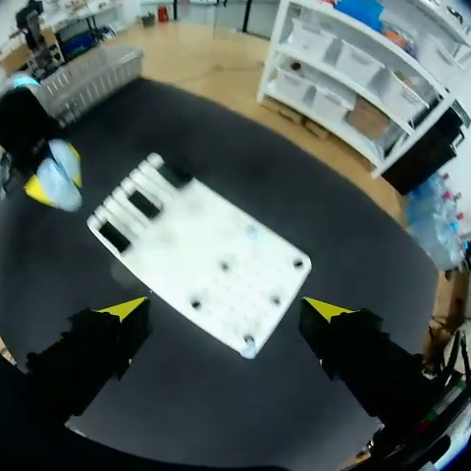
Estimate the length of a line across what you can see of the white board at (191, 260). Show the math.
Actual size ≈ 15.9 cm
Endpoints: (164, 300), (231, 203)
Size in pixels = √((231 - 164)² + (300 - 203)²) = 118 px
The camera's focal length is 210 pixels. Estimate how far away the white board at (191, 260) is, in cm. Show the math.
Depth = focal length × actual size / size in pixels = 210 × 15.9 / 118 = 28.3 cm
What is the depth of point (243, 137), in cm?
34.7
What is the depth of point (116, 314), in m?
0.075
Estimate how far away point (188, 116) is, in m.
0.352
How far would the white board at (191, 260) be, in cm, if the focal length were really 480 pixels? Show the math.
Depth = focal length × actual size / size in pixels = 480 × 15.9 / 118 = 64.7 cm
